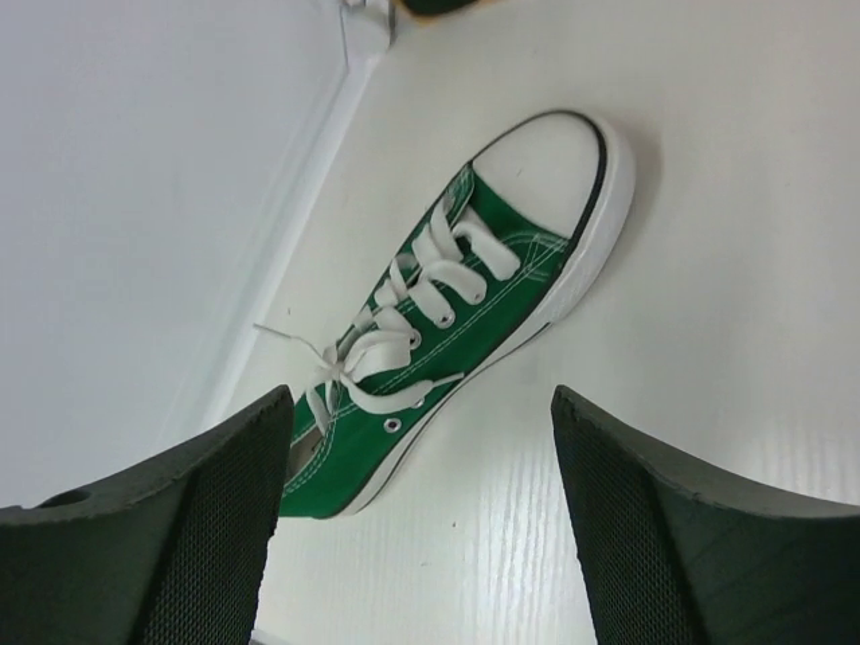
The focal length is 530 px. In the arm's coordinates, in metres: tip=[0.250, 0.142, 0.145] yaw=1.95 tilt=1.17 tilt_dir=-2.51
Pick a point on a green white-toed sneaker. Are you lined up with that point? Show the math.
Green white-toed sneaker: at (515, 241)
Where the gripper would land if it went straight down: (557, 417)
Error right in the picture: about 0.003 m
Error up in the picture: about 0.072 m
Picture right, in the arm's axes = (cos(yaw), sin(yaw)) = (cos(1.95), sin(1.95)) = (-0.370, 0.929)
Picture up, in the arm's axes = (-sin(yaw), cos(yaw)) = (-0.929, -0.370)
Move = error right * picture right + error up * picture up = 0.003 * (-0.370, 0.929) + 0.072 * (-0.929, -0.370) = (-0.068, -0.024) m
Target = tip + move = (0.250, 0.142) + (-0.068, -0.024) = (0.182, 0.118) m
Length of the move = sqrt((-0.068)^2 + (-0.024)^2) = 0.072 m
Lined up (within 0.02 m)? 0.072 >= 0.02, so no
